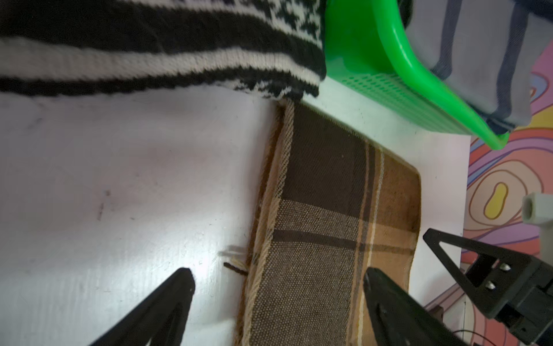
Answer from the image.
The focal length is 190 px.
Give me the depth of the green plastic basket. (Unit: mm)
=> 147
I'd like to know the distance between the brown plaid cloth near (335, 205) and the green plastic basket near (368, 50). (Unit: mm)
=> 124
